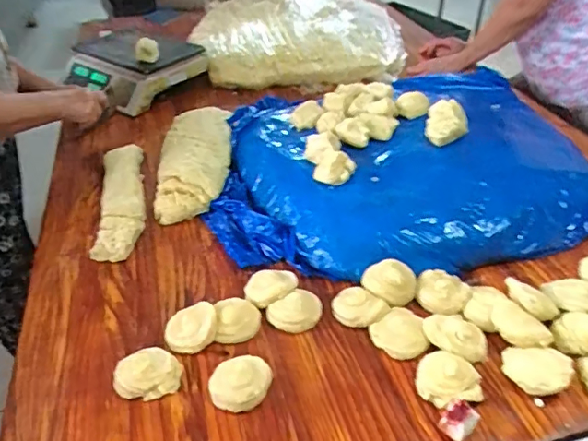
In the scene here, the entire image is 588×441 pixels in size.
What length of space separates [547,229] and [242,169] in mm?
606

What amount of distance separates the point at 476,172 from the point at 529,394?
0.424 metres

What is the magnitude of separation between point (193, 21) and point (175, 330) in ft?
5.252

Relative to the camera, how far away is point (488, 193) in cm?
91.5

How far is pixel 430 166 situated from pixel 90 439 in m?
0.734

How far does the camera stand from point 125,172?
109.9 centimetres

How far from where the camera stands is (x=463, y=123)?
1039 millimetres

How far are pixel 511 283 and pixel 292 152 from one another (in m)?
0.481

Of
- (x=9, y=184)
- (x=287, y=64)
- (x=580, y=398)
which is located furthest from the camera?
(x=287, y=64)

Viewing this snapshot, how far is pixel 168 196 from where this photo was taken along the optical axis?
1.002m

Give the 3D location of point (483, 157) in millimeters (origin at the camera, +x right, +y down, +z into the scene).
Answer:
(368, -123, 1001)

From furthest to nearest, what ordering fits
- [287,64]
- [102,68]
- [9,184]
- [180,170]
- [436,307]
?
[287,64], [102,68], [9,184], [180,170], [436,307]

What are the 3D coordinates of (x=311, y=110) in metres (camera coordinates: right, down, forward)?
(0.041, -0.250, 1.166)

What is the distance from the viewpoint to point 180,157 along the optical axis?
1052 mm

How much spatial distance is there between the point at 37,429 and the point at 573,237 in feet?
2.916

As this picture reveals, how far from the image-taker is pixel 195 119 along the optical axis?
120.9 cm

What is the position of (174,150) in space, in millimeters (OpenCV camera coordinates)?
(-254, -148, 1094)

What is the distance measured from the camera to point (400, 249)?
845mm

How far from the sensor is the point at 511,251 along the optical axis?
0.875 m

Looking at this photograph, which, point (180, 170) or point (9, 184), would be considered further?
point (9, 184)

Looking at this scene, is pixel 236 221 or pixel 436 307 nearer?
pixel 436 307

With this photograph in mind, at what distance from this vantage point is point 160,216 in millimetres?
994
